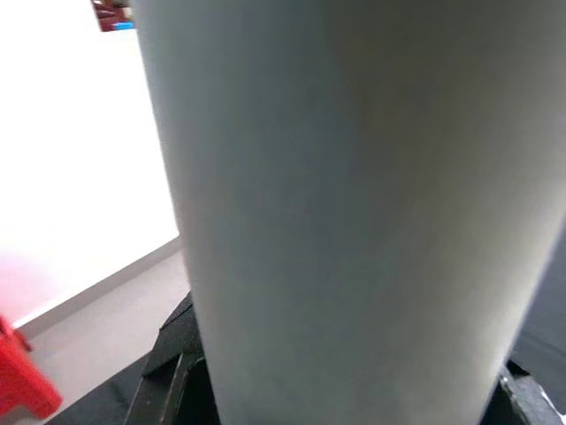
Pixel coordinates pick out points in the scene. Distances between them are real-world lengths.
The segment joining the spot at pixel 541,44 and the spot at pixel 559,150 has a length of 13 mm.
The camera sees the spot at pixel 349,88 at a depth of 36 mm.
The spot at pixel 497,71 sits 36 mm from the camera.
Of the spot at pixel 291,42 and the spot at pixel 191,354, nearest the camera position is the spot at pixel 291,42.
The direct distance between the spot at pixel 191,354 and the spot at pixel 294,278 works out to 32 mm.
